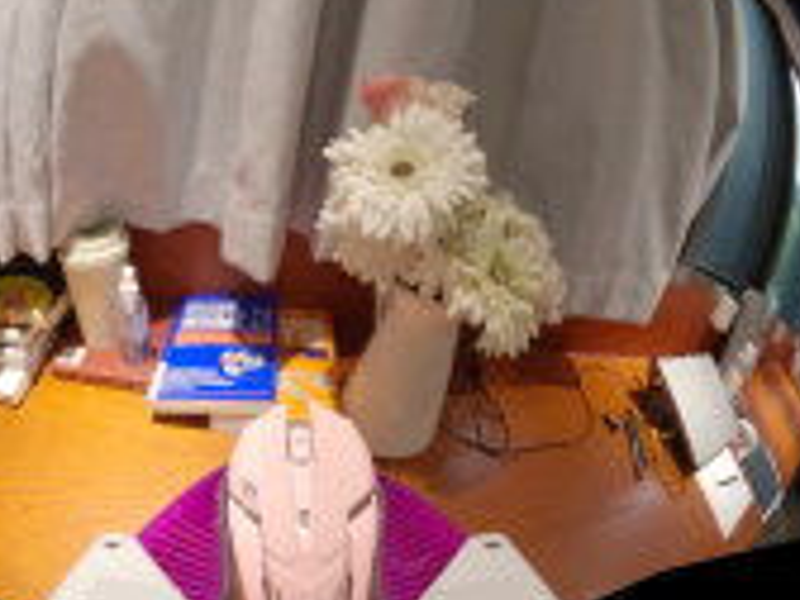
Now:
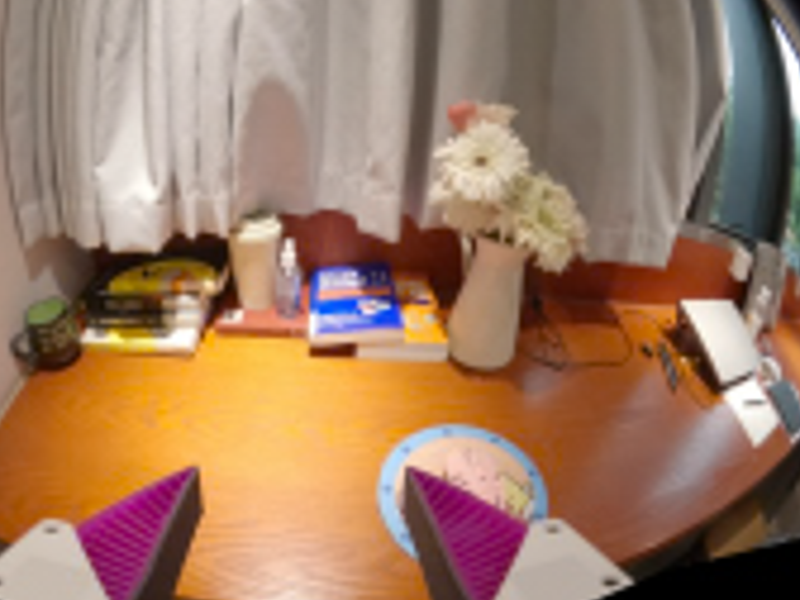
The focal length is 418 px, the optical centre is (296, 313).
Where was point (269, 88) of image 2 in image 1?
[101, 54]
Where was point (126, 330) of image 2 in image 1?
out of view
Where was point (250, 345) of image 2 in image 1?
[88, 396]
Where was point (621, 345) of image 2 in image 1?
[579, 416]
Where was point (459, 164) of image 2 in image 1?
[364, 172]
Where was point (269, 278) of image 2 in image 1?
[109, 313]
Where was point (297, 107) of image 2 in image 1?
[146, 80]
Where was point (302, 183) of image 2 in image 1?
[156, 187]
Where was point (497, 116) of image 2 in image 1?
[441, 101]
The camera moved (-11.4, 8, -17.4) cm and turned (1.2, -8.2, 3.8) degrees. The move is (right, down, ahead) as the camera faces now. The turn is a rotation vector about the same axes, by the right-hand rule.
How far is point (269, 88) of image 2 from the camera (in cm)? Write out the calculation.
Match in image 1: (101, 54)
Lens distortion: too large to triangulate
Depth: about 50.0 cm
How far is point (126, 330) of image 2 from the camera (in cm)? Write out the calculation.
Match in image 1: out of view, so can't triangulate
Depth: about 67.1 cm
